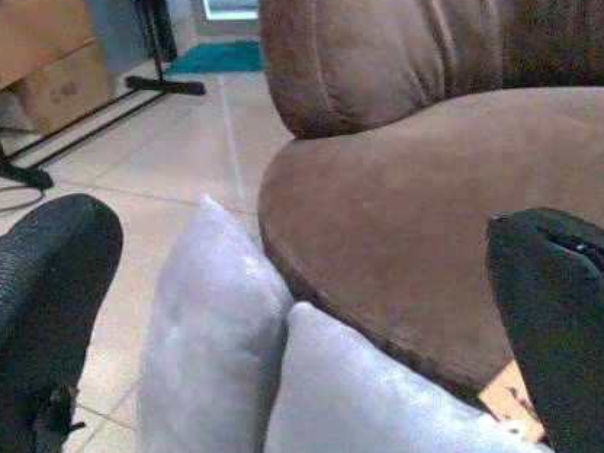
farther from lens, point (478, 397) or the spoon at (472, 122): no spoon visible
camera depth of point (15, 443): 0.07 m
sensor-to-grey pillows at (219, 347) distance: 0.54 m
